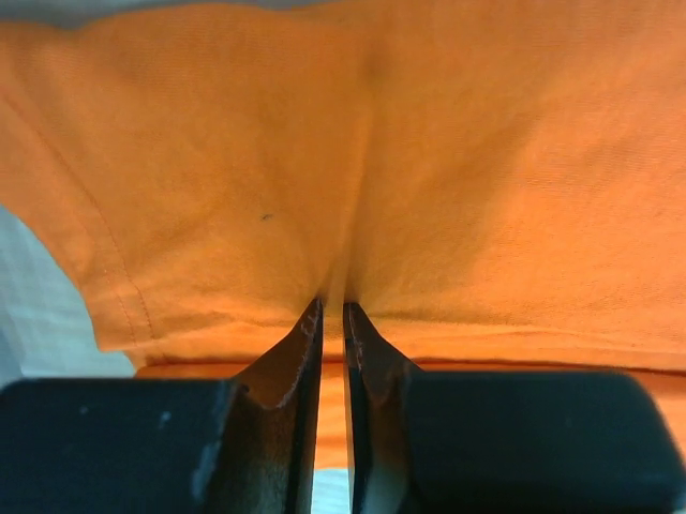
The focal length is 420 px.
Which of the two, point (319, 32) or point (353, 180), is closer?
point (319, 32)

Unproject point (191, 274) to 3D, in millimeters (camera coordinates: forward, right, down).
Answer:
(146, -53, 5)

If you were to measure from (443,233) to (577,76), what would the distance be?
0.172ft

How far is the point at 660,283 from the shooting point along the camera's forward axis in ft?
0.418

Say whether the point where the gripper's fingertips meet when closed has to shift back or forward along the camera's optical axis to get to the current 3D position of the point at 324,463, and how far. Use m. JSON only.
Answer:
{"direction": "forward", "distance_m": 0.059}

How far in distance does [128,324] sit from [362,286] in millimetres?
96

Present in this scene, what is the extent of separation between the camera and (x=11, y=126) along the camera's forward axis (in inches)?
4.72

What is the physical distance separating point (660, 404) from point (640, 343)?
35mm

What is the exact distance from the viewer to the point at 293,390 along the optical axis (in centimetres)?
7.2

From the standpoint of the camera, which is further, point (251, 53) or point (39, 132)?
point (39, 132)

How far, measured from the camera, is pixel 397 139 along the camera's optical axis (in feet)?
0.362

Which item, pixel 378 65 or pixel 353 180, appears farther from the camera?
pixel 353 180

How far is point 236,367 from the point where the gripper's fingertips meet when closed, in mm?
56

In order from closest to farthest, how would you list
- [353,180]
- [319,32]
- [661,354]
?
1. [319,32]
2. [353,180]
3. [661,354]

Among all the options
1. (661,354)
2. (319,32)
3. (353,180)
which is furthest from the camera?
(661,354)

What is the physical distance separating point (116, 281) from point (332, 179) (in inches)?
3.65

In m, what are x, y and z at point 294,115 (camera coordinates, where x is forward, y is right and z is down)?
(0.109, -0.013, -0.037)

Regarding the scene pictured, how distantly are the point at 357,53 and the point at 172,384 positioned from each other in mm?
88

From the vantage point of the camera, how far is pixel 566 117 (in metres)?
0.102

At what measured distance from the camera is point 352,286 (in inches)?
5.68

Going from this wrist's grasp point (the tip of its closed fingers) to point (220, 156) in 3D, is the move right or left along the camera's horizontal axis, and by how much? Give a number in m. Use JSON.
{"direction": "left", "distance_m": 0.032}

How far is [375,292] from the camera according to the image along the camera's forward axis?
0.474ft

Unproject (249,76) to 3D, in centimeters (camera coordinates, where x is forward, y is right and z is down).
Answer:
(10.3, -2.3, -4.5)

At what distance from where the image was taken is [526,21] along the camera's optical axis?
89 mm

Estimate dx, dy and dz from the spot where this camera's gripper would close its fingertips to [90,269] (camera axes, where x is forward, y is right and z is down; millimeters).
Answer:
(2, -89, -15)

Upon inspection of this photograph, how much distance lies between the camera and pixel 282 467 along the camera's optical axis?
0.057m

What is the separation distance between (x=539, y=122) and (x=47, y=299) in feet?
0.615
